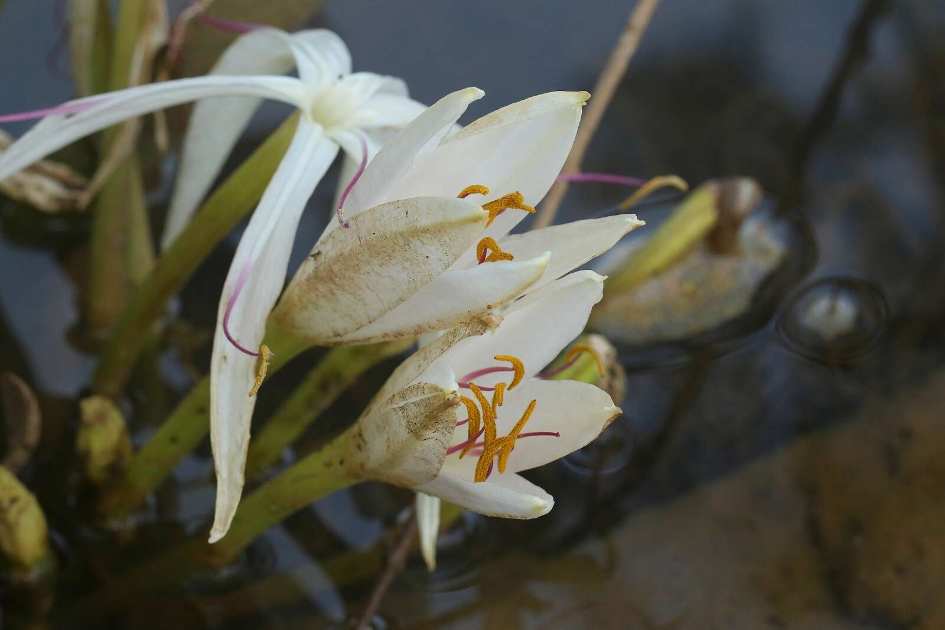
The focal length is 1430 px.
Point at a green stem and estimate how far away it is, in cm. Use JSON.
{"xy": [188, 257], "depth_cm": 30.3}
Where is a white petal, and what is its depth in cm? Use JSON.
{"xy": [255, 308], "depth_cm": 25.7}
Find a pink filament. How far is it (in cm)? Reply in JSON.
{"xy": [601, 179], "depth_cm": 30.5}
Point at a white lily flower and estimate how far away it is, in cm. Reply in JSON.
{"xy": [419, 250], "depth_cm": 23.9}
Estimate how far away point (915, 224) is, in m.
0.41
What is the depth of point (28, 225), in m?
0.38
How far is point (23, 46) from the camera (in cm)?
40.1
